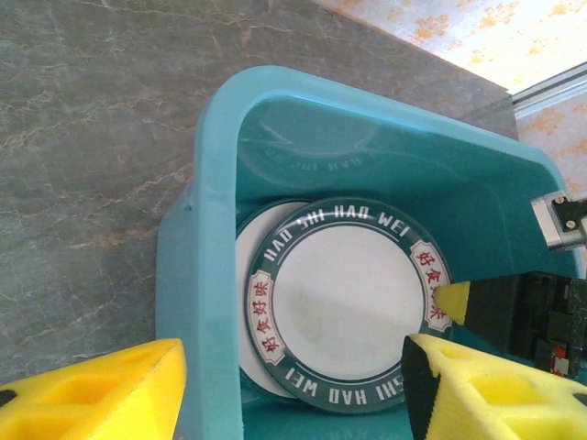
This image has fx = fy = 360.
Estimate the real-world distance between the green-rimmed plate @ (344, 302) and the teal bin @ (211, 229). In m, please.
0.198 meters.
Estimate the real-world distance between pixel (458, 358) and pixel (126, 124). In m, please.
0.305 meters.
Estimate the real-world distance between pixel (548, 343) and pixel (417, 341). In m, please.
0.210 meters.
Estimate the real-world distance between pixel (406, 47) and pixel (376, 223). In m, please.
0.362 meters.
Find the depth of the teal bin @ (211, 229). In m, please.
0.134 meters.
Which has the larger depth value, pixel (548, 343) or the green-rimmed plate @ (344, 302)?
The green-rimmed plate @ (344, 302).
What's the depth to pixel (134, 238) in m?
0.290 meters.
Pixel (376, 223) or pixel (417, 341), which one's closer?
Pixel (417, 341).
